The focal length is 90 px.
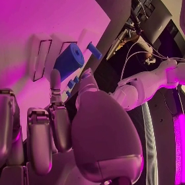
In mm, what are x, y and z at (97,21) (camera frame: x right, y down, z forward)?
(19, -142, 200)

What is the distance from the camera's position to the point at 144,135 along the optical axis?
2142 mm

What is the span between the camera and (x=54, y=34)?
10.4cm

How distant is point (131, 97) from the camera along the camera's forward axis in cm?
33.9

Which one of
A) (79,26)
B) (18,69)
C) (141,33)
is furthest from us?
(141,33)

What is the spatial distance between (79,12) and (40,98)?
170 mm

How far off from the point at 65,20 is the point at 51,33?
27 millimetres

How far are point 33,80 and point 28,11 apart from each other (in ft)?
0.249

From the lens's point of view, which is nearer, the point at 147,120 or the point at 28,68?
the point at 28,68

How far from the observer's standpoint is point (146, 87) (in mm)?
369

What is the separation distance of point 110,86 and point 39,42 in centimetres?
204.4

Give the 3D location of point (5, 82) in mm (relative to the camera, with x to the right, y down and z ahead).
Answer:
(-103, -11, 73)

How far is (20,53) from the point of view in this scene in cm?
7.4

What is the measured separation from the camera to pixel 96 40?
28.1cm

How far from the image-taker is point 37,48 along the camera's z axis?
84 mm

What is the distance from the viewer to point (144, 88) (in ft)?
1.202

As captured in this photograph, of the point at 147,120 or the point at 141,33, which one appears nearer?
the point at 141,33
